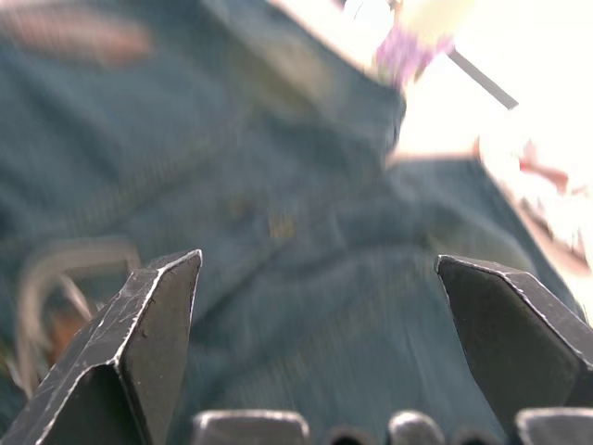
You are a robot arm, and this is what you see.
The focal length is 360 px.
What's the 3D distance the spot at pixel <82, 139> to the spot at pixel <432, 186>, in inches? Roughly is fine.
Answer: The distance separating the spot at pixel <82, 139> and the spot at pixel <432, 186> is roughly 11 inches.
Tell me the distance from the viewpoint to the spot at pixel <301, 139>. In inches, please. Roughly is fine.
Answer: The distance between the lens and the spot at pixel <301, 139> is 11 inches.
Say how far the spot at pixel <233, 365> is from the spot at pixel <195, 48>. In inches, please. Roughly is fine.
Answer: From the spot at pixel <233, 365> to the spot at pixel <195, 48> it is 10 inches.
